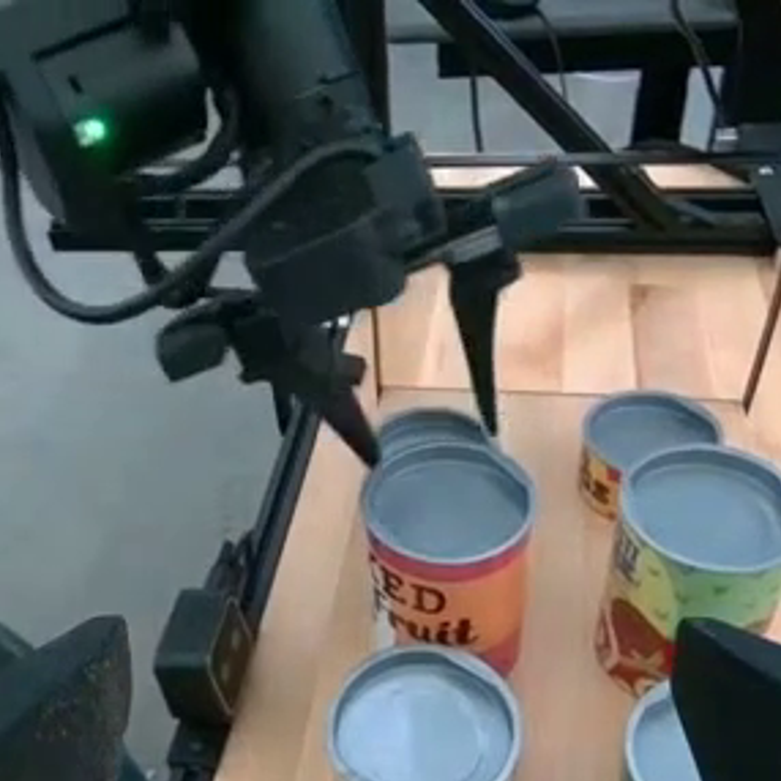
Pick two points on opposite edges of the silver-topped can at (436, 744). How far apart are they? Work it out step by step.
Real size ≈ 6.3 cm
Edges: (332, 707), (512, 771)
Size in pixels = √((512 − 332)² + (771 − 707)²) = 191 px
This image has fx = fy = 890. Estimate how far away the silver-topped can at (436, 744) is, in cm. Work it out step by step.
Distance from the camera = focal length × real size / size in pixels = 890 × 6.3 / 191 = 29.4 cm
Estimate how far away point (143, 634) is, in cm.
148.9
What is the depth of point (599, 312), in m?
0.63
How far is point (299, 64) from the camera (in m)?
0.31
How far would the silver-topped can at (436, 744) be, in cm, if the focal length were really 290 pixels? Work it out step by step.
Distance from the camera = focal length × real size / size in pixels = 290 × 6.3 / 191 = 9.6 cm
